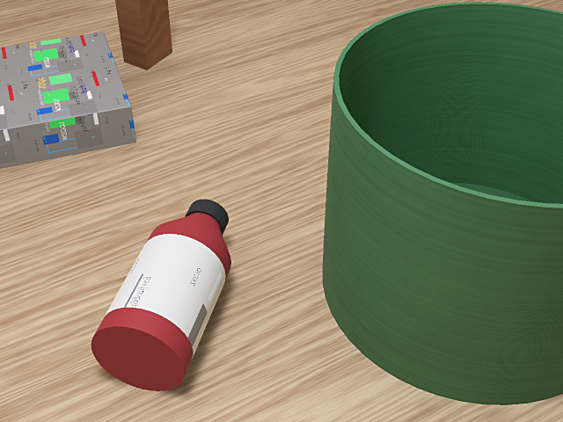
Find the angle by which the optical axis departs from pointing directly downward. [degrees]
48
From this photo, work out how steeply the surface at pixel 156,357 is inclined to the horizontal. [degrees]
90
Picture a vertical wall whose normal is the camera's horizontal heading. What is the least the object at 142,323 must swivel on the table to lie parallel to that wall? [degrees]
76
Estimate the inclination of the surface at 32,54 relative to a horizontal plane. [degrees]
0
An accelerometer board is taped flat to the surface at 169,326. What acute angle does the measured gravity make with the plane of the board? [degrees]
52
